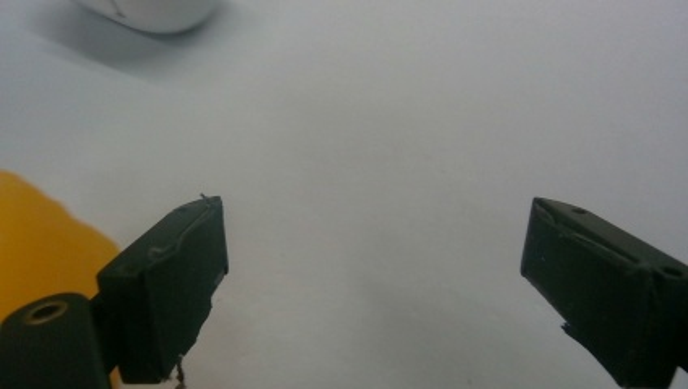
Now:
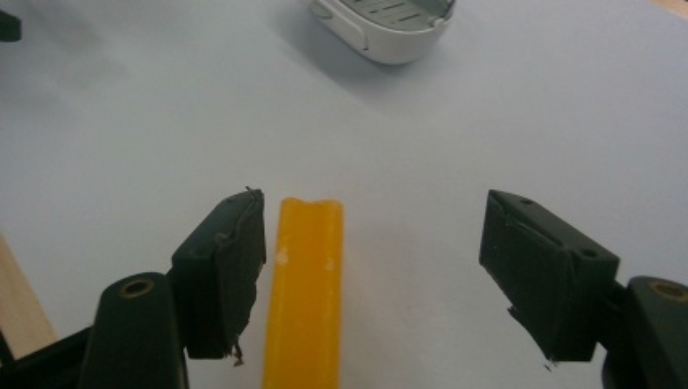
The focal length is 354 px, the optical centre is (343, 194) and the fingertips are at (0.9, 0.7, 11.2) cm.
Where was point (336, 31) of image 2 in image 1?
[87, 4]
